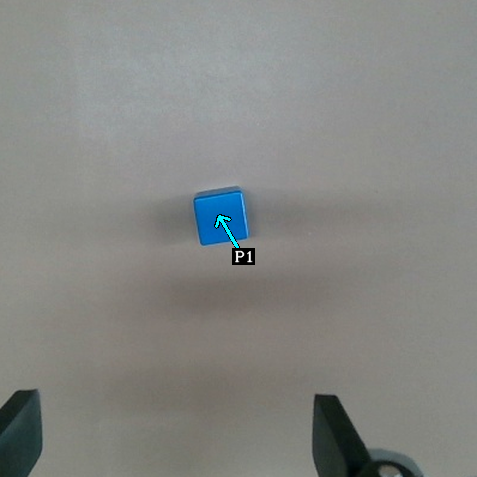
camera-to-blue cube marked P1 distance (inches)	18.3
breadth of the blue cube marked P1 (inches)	2.0
